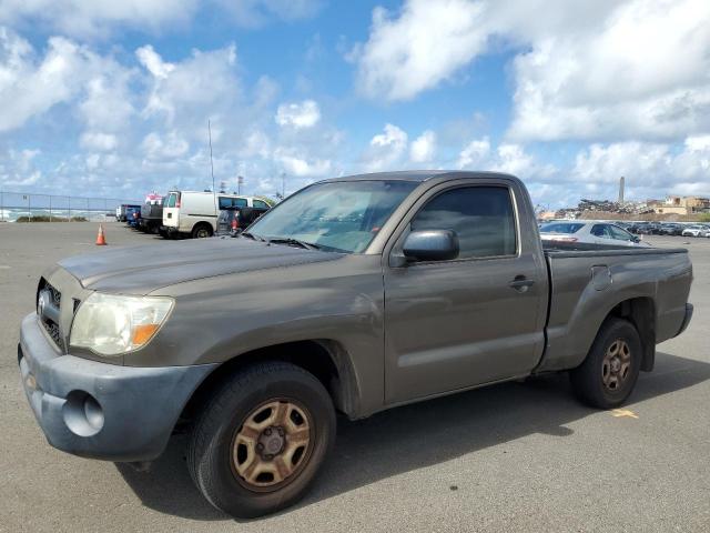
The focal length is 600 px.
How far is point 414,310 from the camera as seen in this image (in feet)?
11.1

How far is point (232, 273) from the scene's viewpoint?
295cm

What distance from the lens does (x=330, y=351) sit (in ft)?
10.5

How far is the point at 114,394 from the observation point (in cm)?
259

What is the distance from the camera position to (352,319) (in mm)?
3133

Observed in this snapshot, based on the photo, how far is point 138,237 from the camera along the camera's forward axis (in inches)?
1056

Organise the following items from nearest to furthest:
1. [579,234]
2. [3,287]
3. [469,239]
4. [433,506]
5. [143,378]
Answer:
[143,378], [433,506], [469,239], [3,287], [579,234]

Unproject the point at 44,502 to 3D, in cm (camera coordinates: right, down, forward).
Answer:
(-157, 120, 303)

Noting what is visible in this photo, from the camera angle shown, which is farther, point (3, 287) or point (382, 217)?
point (3, 287)

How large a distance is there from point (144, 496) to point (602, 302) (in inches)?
132

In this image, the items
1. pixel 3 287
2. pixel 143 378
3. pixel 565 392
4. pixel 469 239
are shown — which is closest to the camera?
pixel 143 378

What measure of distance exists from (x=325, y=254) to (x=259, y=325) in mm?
688

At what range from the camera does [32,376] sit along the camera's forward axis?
3.00m

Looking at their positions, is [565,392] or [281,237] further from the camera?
[565,392]

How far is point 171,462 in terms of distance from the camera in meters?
3.54

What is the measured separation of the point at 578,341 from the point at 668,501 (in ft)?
4.28

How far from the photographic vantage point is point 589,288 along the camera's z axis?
436 centimetres

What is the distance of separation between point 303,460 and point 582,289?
242cm

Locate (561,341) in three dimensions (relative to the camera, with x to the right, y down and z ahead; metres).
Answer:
(1.46, 0.53, 4.22)

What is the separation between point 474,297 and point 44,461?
271 centimetres

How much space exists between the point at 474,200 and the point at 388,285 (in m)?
1.08

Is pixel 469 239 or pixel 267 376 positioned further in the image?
pixel 469 239

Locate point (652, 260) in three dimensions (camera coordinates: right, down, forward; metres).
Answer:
(2.45, -0.05, 4.91)
